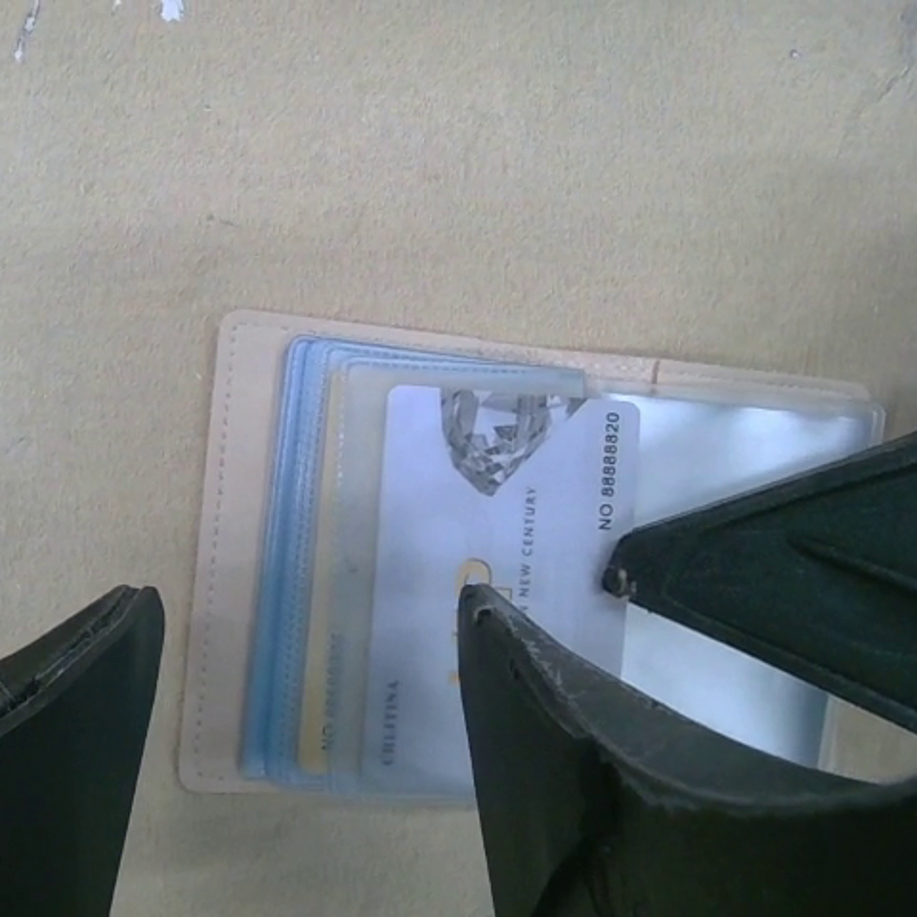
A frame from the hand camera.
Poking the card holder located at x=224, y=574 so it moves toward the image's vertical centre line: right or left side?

left

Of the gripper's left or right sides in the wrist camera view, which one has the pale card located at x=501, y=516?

right

